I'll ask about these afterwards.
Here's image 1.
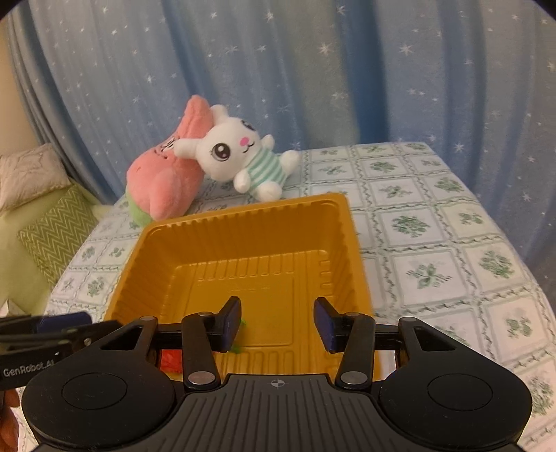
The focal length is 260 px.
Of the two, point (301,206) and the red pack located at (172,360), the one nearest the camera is the red pack located at (172,360).
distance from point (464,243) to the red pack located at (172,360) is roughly 362 mm
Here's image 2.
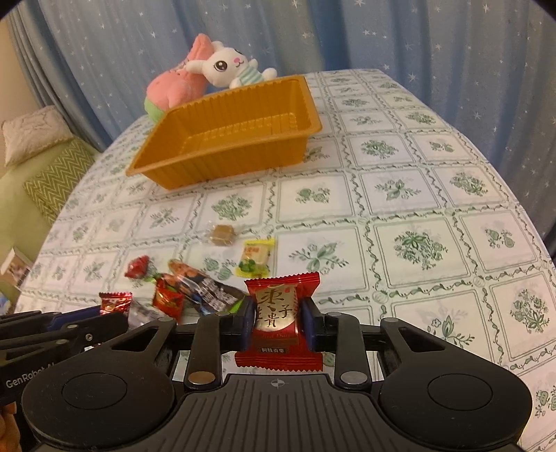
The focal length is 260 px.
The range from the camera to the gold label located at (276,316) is 124 mm.
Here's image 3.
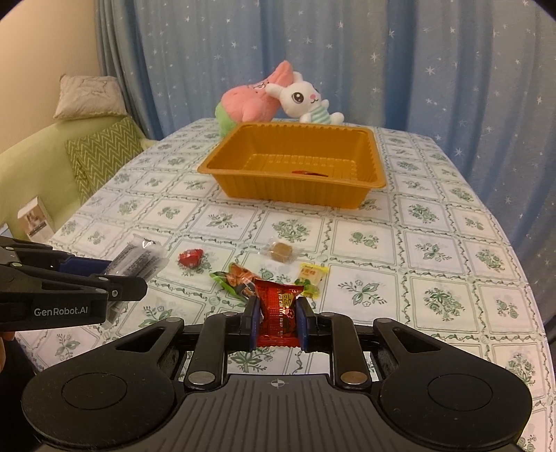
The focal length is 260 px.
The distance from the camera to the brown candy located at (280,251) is 308 mm.
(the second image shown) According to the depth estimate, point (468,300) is 176 mm from the camera.
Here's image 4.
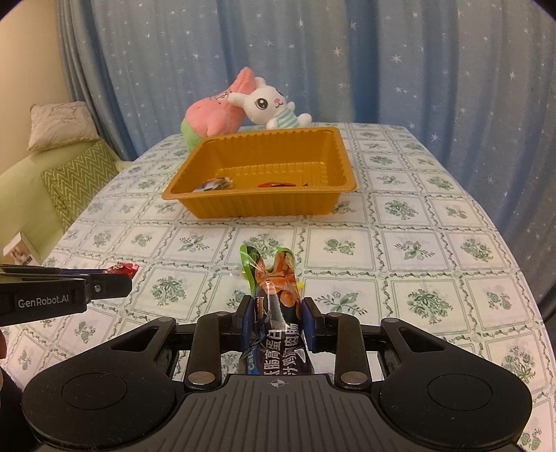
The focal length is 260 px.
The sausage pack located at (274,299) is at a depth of 133 mm.
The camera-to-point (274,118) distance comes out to 558 mm.
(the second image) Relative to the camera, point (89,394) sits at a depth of 41 mm.
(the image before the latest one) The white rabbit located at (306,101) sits 547 mm from the camera.
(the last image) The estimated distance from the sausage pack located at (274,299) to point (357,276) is 177 mm.
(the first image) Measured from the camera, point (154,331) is 80 mm away.
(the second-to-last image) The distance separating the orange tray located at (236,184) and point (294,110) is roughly 295 mm.
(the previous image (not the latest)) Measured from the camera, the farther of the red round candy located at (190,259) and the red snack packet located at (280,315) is the red round candy.
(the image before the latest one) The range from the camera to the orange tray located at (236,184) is 386 mm.
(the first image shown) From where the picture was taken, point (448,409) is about 39 mm away.
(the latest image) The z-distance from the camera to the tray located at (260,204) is 361 mm.
